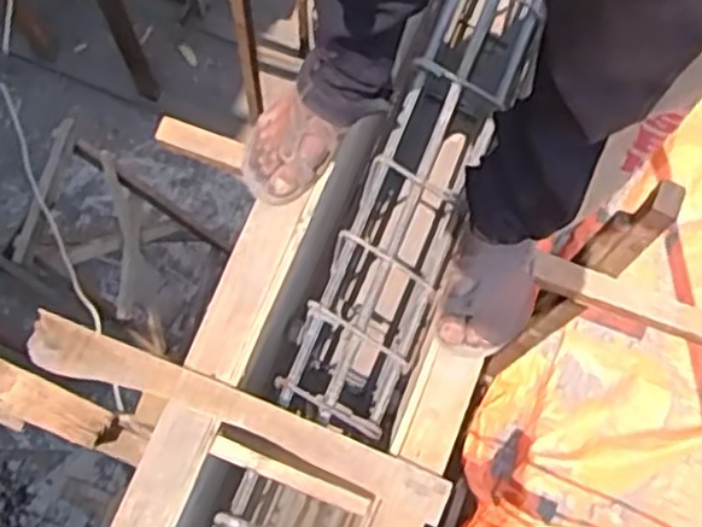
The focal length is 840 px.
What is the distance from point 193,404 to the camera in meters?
0.988

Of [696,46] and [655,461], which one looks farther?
[655,461]

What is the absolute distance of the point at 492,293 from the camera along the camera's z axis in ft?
3.300

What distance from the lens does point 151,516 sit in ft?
3.159

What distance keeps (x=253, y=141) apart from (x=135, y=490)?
45.5cm

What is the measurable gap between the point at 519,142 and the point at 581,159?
0.083 metres

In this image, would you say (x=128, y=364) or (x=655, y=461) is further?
(x=655, y=461)

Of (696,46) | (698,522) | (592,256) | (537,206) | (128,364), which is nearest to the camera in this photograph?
(696,46)

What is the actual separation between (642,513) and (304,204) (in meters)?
1.743

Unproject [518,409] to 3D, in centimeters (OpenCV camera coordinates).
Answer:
(50.2, 44.0, 252.0)

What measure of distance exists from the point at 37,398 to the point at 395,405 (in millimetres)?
585

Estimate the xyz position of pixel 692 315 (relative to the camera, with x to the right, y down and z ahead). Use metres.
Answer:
(0.611, 0.093, 1.515)

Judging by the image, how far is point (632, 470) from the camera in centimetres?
240.6

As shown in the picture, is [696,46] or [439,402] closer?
[696,46]

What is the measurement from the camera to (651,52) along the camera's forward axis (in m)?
0.647

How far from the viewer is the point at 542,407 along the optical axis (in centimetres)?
248.8

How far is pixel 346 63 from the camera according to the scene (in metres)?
0.989

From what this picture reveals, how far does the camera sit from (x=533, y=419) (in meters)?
2.483

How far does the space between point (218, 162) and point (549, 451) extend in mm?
1414

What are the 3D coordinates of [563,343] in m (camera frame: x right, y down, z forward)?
(0.641, 0.241, 2.535)

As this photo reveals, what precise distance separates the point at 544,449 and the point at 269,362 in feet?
4.712

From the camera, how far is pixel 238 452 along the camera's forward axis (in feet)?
3.196

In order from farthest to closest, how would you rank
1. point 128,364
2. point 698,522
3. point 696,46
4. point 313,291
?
point 698,522 → point 313,291 → point 128,364 → point 696,46
